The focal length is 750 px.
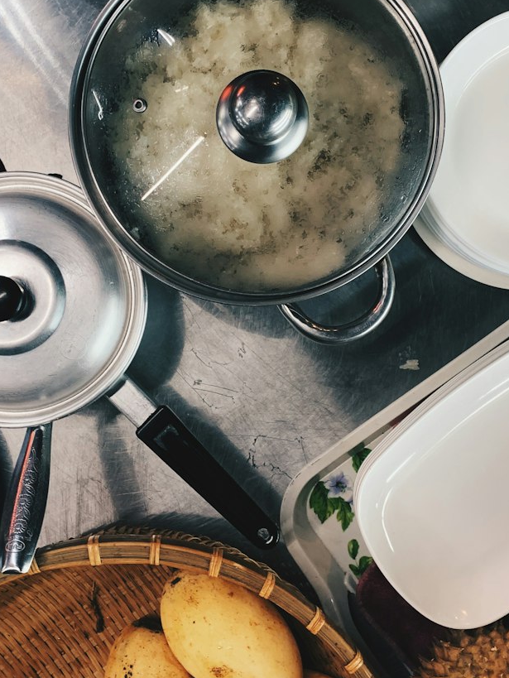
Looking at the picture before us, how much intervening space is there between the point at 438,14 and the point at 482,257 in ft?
1.05

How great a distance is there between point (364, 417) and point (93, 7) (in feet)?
1.98

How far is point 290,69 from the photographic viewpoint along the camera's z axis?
2.04 ft

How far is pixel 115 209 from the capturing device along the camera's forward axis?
0.64m

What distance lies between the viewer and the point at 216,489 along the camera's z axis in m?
0.81

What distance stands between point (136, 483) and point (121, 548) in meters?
0.16

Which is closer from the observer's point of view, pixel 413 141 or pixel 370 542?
pixel 413 141

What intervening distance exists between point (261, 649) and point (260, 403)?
0.29 metres

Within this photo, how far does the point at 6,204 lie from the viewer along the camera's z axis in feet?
2.62

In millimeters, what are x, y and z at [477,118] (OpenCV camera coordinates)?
(256, -253, 848)

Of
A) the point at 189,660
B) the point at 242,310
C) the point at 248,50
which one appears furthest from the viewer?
the point at 242,310

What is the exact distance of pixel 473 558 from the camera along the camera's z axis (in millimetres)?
928

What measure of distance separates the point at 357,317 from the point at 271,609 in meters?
0.35

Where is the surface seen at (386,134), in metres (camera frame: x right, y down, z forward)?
(0.11, -0.17, 0.63)

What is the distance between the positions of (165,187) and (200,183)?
3 cm

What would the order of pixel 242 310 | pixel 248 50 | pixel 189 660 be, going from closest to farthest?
pixel 248 50
pixel 189 660
pixel 242 310

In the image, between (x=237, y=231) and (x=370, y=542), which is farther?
(x=370, y=542)

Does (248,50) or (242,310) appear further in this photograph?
(242,310)

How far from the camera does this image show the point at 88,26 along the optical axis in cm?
90

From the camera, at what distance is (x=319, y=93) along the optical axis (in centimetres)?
62

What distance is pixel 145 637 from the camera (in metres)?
0.83

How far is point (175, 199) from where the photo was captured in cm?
63

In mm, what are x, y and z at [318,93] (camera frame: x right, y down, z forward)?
(53, -204, 615)
